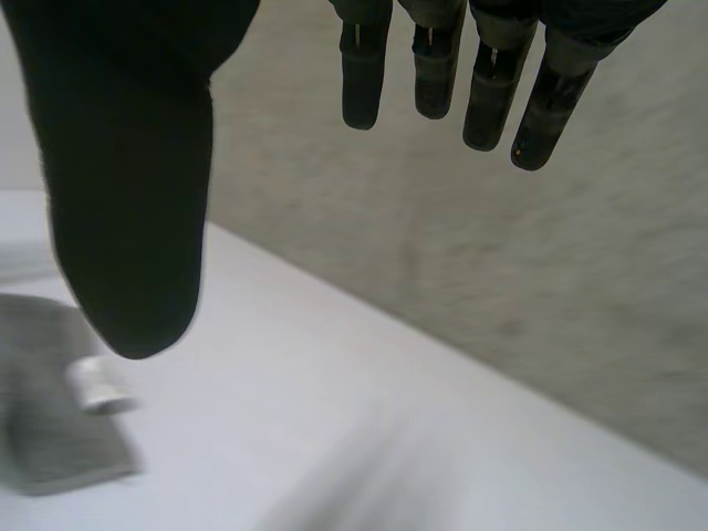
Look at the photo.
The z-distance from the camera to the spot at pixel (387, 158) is 70 cm.
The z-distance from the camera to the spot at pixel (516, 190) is 62 cm.
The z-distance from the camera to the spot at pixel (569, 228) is 59 cm.
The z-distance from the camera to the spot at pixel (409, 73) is 66 cm.
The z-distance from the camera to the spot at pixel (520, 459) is 50 cm.
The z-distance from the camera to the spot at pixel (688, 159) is 53 cm.
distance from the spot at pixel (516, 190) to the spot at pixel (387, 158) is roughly 20 cm
